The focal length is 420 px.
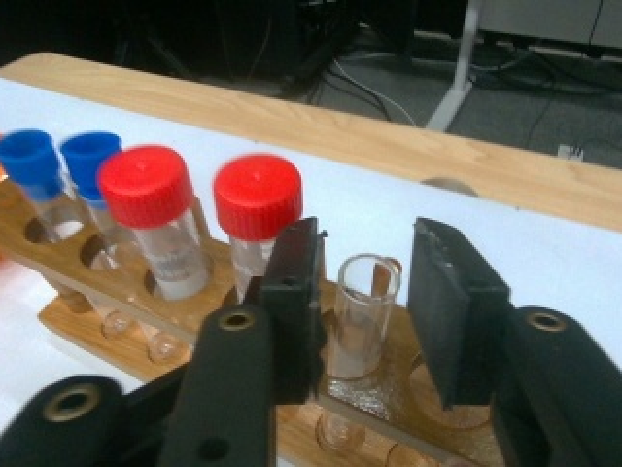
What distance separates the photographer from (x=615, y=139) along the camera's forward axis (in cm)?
134.7

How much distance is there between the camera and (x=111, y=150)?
0.121 metres

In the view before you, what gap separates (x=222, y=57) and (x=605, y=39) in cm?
124.6

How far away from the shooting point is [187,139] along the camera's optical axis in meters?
0.352

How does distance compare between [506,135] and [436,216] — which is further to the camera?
[506,135]

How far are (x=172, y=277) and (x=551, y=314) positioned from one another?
98 mm

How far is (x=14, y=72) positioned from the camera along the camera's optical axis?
50.6 cm

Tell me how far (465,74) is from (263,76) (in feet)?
2.409

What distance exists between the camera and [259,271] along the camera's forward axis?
94 millimetres

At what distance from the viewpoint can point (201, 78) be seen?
1526 millimetres

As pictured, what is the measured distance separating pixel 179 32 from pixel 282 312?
1587mm

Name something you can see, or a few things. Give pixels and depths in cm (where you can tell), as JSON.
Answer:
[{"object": "uncapped clear tube", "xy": [364, 312]}, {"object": "wooden rack", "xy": [8, 224], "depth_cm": 16.2}]

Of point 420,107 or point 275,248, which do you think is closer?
point 275,248

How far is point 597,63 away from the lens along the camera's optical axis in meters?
1.694

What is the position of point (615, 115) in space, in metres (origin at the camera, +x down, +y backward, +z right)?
(-0.413, -1.438, 1.067)

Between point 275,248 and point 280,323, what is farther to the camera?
point 275,248

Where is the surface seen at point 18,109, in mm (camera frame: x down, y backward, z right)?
(-116, -403, -275)

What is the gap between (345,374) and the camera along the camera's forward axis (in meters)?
0.111
